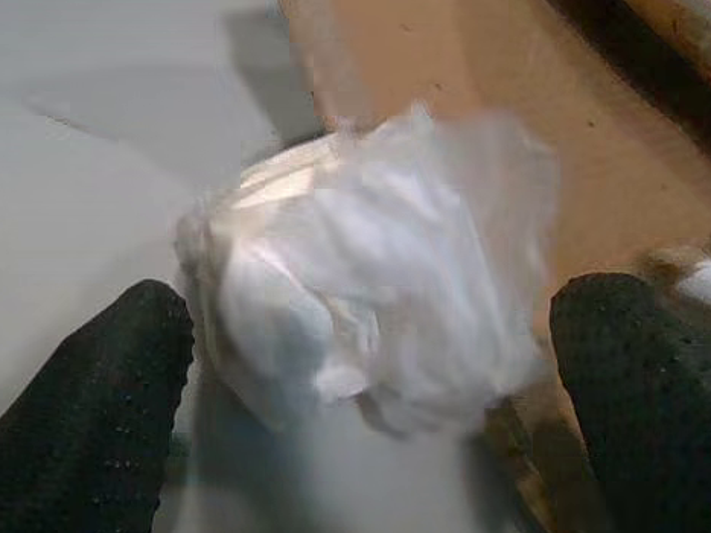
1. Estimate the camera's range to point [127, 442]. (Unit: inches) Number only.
3
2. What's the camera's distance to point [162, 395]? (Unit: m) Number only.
0.08
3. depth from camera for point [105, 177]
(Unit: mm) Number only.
145
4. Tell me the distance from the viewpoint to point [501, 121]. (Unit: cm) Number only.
14
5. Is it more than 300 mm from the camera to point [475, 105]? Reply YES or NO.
NO
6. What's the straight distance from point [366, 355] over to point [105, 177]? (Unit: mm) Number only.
87
